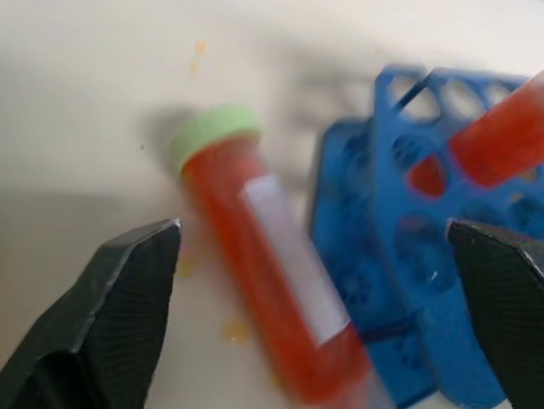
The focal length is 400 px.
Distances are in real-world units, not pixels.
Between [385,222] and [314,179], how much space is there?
5.8 centimetres

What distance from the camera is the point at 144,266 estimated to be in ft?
0.258

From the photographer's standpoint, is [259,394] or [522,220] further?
[522,220]

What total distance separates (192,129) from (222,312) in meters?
0.067

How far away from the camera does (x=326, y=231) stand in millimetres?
157

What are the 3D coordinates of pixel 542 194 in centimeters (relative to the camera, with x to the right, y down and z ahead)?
(13.6, -0.5, 19.2)

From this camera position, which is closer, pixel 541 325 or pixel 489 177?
pixel 541 325

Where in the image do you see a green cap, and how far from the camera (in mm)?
(213,132), 145 mm

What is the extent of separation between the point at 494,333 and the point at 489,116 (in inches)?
4.06

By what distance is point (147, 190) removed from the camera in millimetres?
145

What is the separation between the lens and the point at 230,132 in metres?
0.147

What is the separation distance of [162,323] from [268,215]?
57 mm

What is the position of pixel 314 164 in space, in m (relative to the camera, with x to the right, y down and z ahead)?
(0.021, -0.020, 0.191)

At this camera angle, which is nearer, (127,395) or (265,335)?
(127,395)

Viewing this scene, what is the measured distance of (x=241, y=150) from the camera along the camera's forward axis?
0.477ft

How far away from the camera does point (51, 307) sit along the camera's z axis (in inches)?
2.50

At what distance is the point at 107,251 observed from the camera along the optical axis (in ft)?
0.244

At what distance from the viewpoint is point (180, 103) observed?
0.171 m
